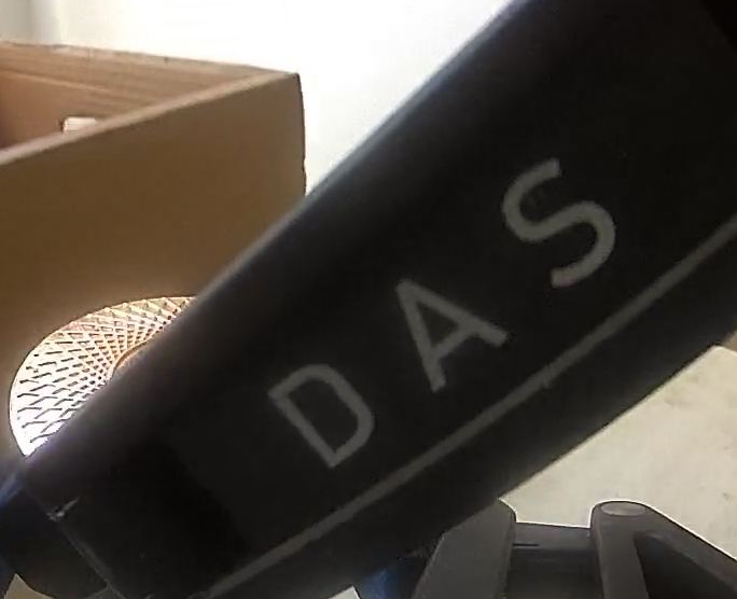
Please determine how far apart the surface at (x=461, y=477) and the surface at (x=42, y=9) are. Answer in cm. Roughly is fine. 88 cm.
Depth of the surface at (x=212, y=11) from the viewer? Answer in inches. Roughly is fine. 27 in.
